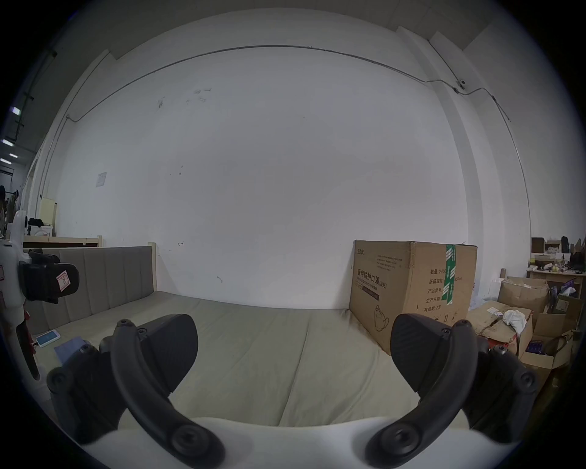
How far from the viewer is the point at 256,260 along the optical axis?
1.12m

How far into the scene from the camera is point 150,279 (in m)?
1.00

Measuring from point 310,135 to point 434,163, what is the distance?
1132 millimetres

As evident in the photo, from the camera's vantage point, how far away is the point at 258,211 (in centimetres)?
112.7

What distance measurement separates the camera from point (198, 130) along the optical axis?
44.27 inches

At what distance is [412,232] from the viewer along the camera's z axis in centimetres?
112.3

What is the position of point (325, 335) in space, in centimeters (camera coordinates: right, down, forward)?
(15.9, 49.5, 75.5)

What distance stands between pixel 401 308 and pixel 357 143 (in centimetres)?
113.2

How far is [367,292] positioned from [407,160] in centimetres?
108.1

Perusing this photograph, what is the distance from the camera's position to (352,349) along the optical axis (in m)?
0.62

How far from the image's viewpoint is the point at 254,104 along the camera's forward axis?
1131mm

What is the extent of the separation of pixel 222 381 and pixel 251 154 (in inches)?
50.06

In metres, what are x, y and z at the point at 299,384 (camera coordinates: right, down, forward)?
(0.022, 0.476, 0.418)

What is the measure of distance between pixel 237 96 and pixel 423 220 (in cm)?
184.8

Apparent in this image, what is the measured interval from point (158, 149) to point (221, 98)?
2.360 ft

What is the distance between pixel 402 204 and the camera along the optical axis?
112.2 centimetres

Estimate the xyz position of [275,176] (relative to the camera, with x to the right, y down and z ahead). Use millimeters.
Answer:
(-119, -392, 1130)

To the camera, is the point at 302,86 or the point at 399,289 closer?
the point at 399,289

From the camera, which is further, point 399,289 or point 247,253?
point 247,253

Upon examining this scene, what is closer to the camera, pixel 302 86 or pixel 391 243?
pixel 391 243

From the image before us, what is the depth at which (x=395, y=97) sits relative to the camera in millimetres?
1135
